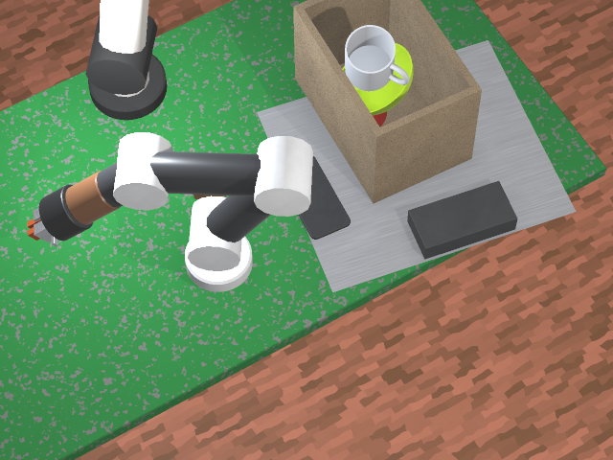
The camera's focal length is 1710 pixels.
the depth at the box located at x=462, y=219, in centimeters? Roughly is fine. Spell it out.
two hundred ninety-three centimetres
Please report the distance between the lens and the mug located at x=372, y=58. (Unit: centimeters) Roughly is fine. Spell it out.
two hundred ninety-seven centimetres
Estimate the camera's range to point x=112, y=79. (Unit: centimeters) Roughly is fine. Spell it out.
two hundred ninety-nine centimetres
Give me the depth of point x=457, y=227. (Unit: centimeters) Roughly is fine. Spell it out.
two hundred ninety-three centimetres
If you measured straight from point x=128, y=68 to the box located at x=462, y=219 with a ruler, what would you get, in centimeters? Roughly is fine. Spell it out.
sixty-three centimetres
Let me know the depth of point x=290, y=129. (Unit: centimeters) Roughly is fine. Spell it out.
three hundred seven centimetres
